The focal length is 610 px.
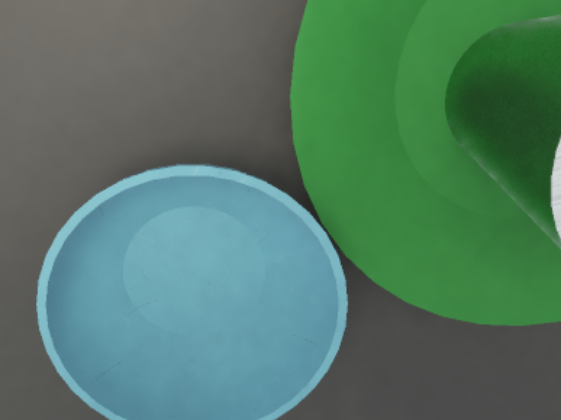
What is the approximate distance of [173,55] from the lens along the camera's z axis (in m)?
0.208

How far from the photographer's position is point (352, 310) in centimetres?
25.0

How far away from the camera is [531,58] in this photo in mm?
163

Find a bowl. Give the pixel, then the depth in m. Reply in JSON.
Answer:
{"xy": [192, 301], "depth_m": 0.235}

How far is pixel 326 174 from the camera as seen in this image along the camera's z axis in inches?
8.33

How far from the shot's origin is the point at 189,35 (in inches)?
8.13

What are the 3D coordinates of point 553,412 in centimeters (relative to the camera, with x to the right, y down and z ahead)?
(11.9, 8.9, 27.8)

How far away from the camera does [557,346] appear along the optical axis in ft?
0.876

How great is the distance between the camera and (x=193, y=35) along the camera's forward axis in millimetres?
207

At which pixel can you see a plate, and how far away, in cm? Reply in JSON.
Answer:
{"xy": [406, 52], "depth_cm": 21.4}

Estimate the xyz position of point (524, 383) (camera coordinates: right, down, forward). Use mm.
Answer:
(104, 75, 271)

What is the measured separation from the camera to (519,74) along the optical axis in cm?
16.4
